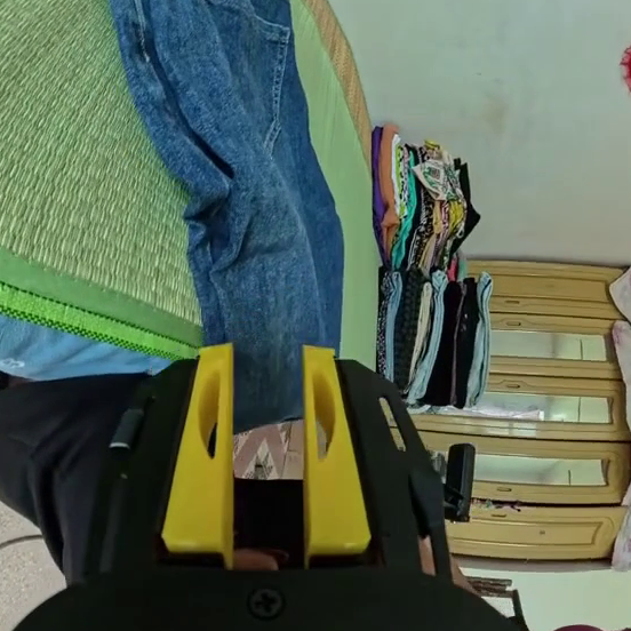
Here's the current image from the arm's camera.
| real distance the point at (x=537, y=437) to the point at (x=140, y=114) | 2.29 meters |
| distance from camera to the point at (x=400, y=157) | 1.15 meters |
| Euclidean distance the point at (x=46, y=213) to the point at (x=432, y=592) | 0.21 meters |
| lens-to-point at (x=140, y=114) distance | 0.18 meters |
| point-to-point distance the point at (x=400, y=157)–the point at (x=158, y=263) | 1.18 meters |
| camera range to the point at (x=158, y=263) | 0.20 meters |
